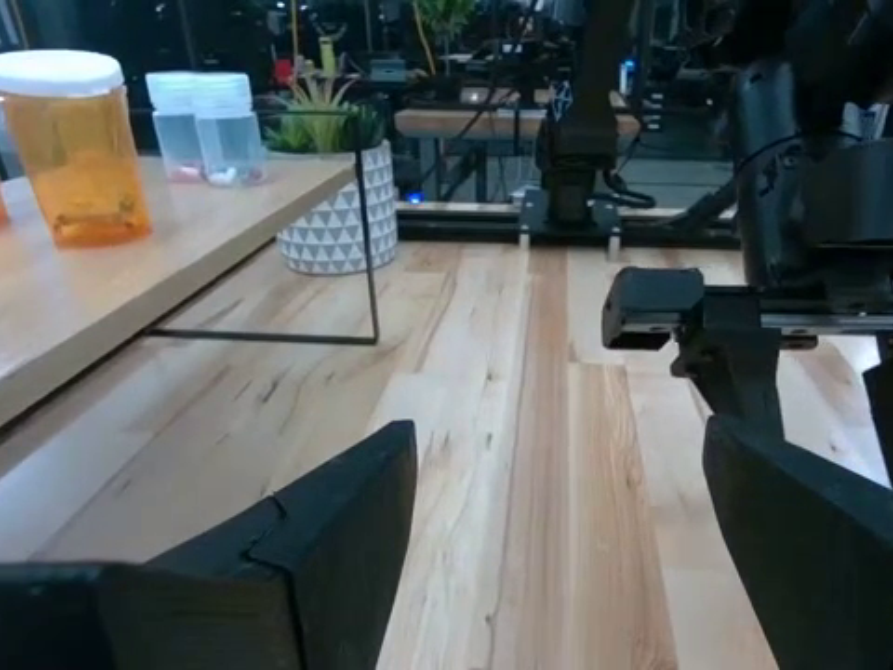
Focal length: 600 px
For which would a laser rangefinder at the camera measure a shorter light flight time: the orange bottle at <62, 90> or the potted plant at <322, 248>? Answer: the orange bottle
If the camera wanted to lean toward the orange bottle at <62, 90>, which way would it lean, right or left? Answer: left
